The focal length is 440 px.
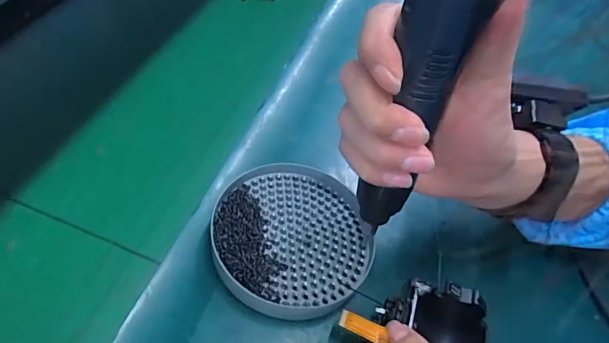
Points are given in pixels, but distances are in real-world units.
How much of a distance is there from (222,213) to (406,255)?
0.141m

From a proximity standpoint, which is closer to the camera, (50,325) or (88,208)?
(50,325)

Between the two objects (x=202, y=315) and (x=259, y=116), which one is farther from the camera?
(x=259, y=116)

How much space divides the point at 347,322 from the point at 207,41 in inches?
13.04

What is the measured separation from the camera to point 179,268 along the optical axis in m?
0.294

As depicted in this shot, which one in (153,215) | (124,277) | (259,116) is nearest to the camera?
(124,277)

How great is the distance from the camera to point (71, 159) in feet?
1.144

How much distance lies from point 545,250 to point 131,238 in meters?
0.313

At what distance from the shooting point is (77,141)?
1.184 feet

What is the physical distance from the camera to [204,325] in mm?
277

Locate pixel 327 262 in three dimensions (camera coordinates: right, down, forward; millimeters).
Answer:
(15, 63, 311)

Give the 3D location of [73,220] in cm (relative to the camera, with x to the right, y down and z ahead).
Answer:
(-17.6, 3.7, 31.8)

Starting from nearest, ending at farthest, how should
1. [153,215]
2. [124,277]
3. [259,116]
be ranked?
1. [124,277]
2. [153,215]
3. [259,116]

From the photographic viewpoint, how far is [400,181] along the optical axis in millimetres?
247

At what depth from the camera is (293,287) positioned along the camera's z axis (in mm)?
295

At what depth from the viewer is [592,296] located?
1.126 feet

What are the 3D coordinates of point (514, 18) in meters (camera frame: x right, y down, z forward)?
(0.088, -0.066, 0.197)

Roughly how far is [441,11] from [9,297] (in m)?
0.309

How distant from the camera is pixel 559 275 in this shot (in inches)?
13.81

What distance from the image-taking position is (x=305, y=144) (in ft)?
1.289

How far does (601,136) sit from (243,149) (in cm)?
25.8

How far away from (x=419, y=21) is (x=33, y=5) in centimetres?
45.5

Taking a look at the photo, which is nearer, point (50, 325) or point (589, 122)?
point (50, 325)
